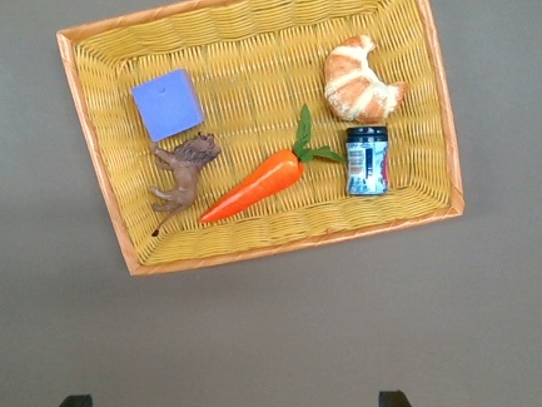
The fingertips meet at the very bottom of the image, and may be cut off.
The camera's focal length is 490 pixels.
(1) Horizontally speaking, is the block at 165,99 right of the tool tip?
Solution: no
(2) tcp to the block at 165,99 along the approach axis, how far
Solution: 380 millimetres in the pointing direction.
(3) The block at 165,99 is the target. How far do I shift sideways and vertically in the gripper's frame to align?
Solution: Shift 99 millimetres to the left and 151 millimetres up.
